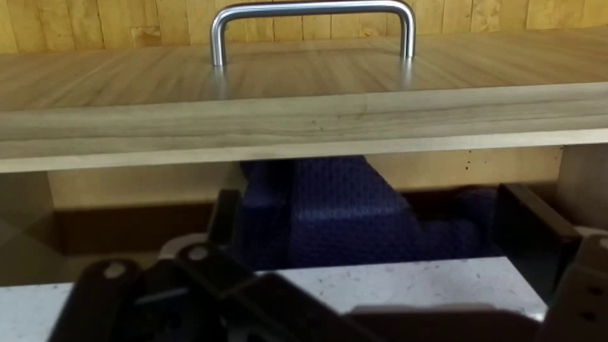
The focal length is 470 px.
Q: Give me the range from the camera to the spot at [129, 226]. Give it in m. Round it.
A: About 0.32 m.
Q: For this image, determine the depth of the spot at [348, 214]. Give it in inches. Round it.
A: About 11 in.
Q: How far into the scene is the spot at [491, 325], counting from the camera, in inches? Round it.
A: About 4 in.
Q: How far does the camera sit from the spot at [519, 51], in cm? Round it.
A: About 27 cm.
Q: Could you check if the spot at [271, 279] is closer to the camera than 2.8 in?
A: No.
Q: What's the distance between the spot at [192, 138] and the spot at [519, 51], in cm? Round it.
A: About 19 cm.
